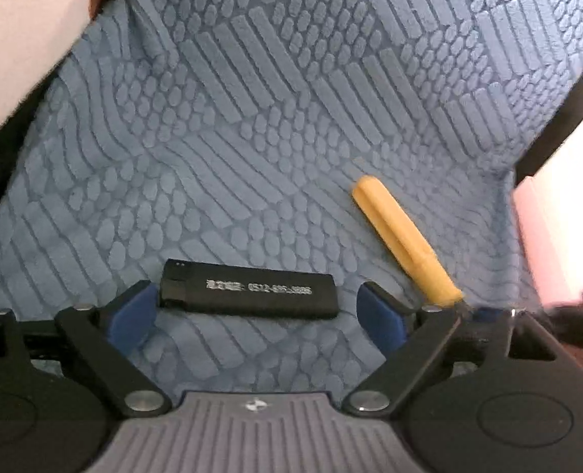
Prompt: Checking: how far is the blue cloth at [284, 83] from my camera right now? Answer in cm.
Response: 22.6 centimeters

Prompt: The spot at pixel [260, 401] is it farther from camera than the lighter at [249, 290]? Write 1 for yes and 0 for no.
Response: 0

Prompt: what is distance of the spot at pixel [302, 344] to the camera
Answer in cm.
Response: 14.8 centimeters

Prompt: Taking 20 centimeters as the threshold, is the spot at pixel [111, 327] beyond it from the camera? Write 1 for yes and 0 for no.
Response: 0

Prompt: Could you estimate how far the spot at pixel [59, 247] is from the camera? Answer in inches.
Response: 5.1 inches

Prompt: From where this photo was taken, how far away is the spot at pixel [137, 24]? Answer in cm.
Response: 19.3 centimeters

